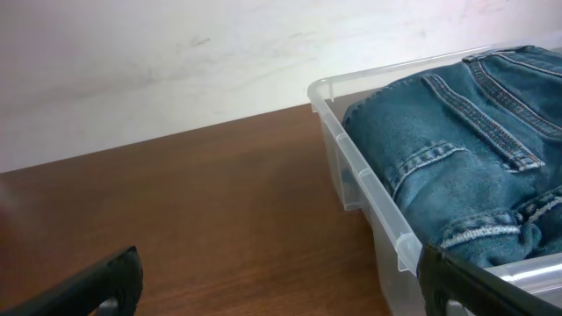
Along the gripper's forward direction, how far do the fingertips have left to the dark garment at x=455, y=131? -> around 138 mm
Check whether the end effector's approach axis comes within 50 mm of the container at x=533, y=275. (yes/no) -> no
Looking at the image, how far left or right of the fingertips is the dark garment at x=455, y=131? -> right: 136 mm
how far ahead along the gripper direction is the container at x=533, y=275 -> around 10 mm
